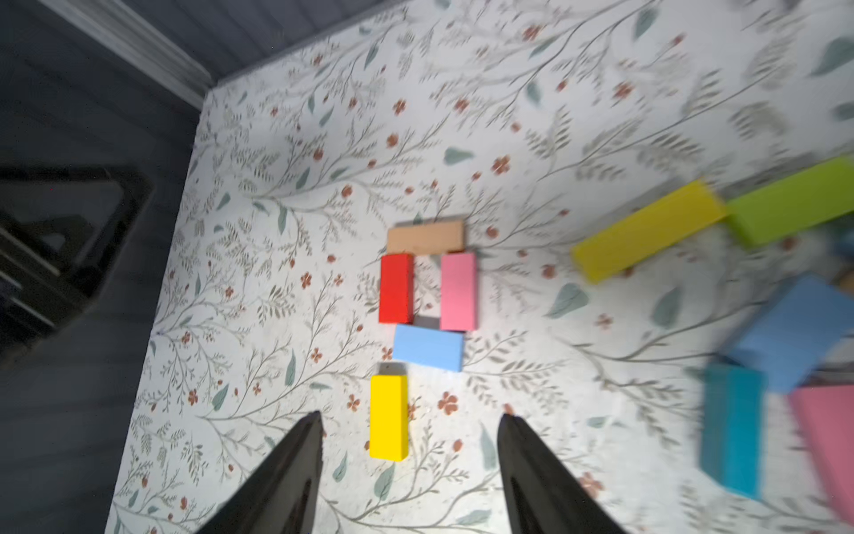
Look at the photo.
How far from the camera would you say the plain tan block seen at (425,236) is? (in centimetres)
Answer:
27.9
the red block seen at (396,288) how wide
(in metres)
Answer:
0.033
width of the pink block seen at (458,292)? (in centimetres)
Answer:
3.1
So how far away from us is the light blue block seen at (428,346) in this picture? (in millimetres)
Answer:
252
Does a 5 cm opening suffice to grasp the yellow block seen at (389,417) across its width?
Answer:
Yes
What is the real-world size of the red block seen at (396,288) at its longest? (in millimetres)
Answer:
60
